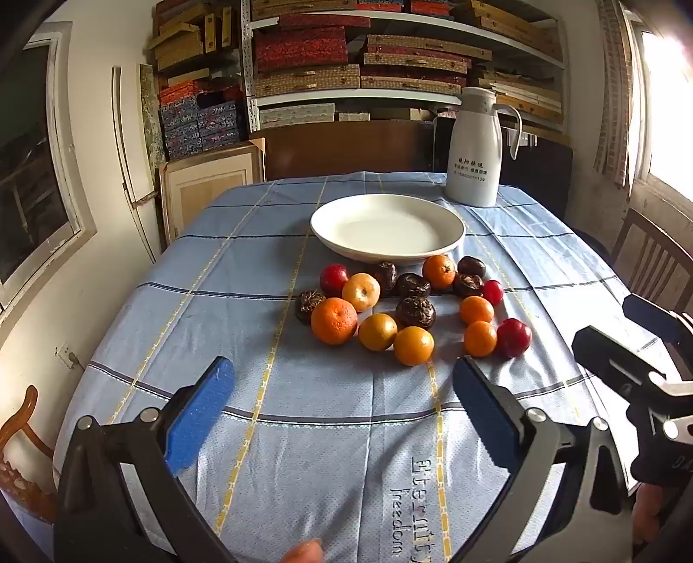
Kindly provide the distance between the white thermos jug @ <474, 150> and the empty white plate @ <334, 219>.
Answer: about 37.5 cm
Camera-to-blue checked tablecloth @ <303, 433> range?
Answer: about 19.0 cm
Estimate the real-world distance between the blue checked tablecloth @ <303, 433> and point <539, 397>.
Answer: about 22.2 cm
Is the white thermos jug @ <474, 150> further away from the camera than point <481, 338>?
Answer: yes
How far does the camera sit from the empty white plate @ <334, 219>?
Answer: about 48.1 cm
